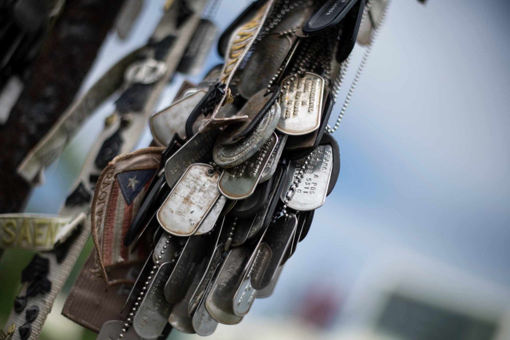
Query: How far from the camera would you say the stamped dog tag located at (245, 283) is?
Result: 27.6 cm
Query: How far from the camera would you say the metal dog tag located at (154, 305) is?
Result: 28.3 cm
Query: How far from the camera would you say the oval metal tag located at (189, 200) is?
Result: 27.4 cm
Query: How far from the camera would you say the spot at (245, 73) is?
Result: 31.5 cm
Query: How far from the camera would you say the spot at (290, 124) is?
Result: 28.1 cm
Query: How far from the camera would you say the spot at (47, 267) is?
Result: 34.7 cm
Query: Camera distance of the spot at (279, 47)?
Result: 31.2 cm
